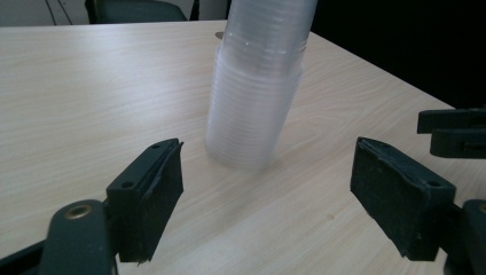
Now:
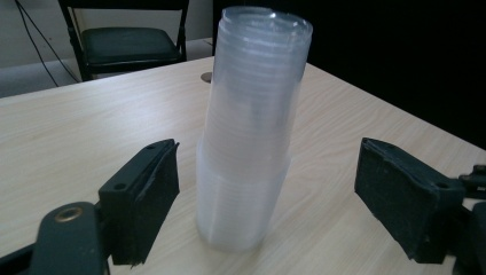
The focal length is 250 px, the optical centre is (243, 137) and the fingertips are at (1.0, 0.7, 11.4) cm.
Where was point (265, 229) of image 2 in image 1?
[270, 152]
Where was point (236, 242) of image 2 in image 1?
[243, 160]
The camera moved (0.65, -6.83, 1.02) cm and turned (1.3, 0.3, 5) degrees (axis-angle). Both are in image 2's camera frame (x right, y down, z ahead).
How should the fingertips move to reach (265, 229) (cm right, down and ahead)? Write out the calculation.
Match in image 1: (270, 152)
Lens distortion: small
Without the rotation = (270, 152) rotated by (-1.3, -0.3, -5) degrees = (270, 155)
Parallax in y = 155 - 229 = -74 px
Pixels from centre = 155 - 137 = 18 px
Depth = (focal length * move down - pixels from centre * move ahead) / parallax = (250 * (-6.83) - 18 * 1.02) / (-74) = (-1707.5 - 18.36) / (-74) = -1725.86 / (-74) = 23.3 cm
Right of the camera = (x - centre x) * depth / focal length = (265 - 243) * 23.3 / 250 = 2.1 cm
Down from the camera = (y - centre y) * depth / focal length = (229 - 137) * 23.3 / 250 = 8.6 cm
From the fingertips = (right, down, depth) - fingertips = (2.1, 8.6, 23.3) - (1.0, 0.7, 11.4) = (1.1, 7.9, 11.9) cm
If I closed now, would that point be between the fingertips? no
